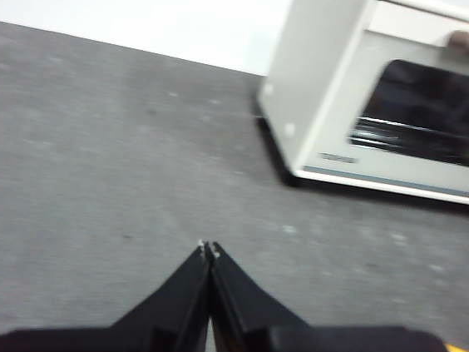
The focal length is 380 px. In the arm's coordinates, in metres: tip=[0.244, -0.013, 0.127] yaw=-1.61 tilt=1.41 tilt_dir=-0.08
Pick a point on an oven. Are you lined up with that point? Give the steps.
Oven: at (377, 103)
Going straight down, the gripper lands: below the picture
Gap right in the picture ≈ 0.157 m
Gap up in the picture ≈ 0.247 m
Picture right, in the arm's axes = (cos(yaw), sin(yaw)) = (cos(-1.61), sin(-1.61)) = (-0.039, -0.999)
Picture up, in the arm's axes = (-sin(yaw), cos(yaw)) = (0.999, -0.039)
Move = gap right × picture right + gap up × picture up = 0.157 × (-0.039, -0.999) + 0.247 × (0.999, -0.039) = (0.241, -0.166) m
Target = tip + move = (0.244, -0.013) + (0.241, -0.166) = (0.485, -0.179) m
Distance to move = √(0.241² + (-0.166)²) = 0.293 m
Lined up (within 0.02 m)? 0.293 ≥ 0.02, so no
